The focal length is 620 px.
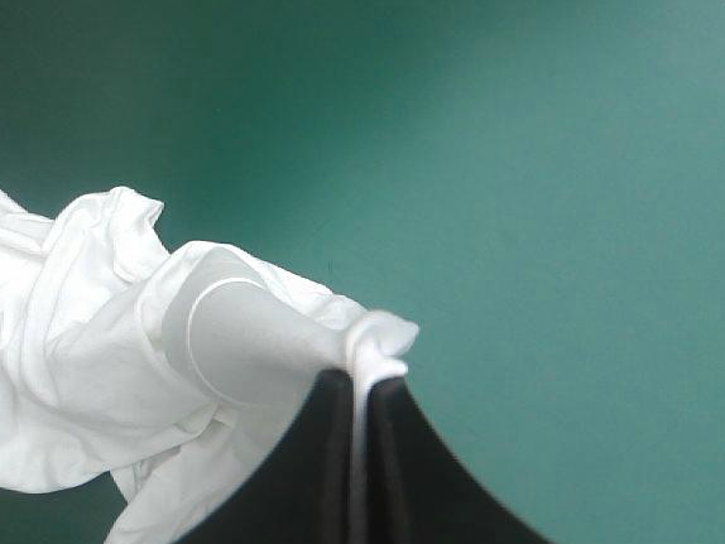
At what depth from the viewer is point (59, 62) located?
0.491m

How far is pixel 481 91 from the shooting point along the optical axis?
502mm

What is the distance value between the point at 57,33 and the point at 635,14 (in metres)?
0.482

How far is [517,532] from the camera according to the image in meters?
0.071

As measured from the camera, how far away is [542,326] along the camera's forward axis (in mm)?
440

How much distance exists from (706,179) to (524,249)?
15.7cm

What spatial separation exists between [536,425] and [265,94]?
317mm

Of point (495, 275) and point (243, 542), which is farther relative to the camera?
point (495, 275)

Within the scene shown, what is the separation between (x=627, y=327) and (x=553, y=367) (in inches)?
2.41

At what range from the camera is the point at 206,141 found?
474 mm

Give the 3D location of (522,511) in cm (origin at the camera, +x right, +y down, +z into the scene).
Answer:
(9.9, 14.9, 39.9)

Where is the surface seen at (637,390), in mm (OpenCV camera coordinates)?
(183, 79, 426)

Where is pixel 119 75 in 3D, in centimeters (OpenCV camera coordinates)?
(-19.3, -15.6, 49.0)

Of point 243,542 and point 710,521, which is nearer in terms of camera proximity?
point 243,542

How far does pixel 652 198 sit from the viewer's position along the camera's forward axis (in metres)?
0.477

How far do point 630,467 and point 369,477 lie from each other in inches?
14.31

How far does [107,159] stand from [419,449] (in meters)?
0.438

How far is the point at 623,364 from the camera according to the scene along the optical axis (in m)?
0.432

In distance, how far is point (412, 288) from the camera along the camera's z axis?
444 mm

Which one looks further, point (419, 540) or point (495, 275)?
point (495, 275)

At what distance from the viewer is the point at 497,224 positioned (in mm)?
464
